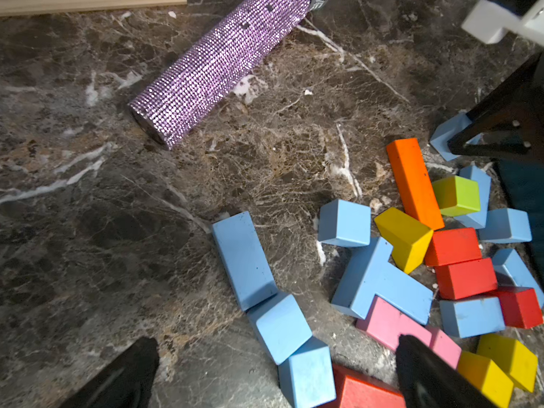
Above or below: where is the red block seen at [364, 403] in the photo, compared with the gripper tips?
below
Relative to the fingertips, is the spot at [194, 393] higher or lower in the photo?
lower
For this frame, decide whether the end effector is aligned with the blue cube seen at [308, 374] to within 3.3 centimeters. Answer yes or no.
no
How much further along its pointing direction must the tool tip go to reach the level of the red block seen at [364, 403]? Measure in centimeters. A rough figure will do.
3 centimeters
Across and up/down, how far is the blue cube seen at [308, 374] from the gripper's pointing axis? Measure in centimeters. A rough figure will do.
right by 2 centimeters, then down by 7 centimeters
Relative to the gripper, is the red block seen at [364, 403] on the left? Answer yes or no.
no
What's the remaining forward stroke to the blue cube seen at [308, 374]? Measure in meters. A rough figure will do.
0.03 meters
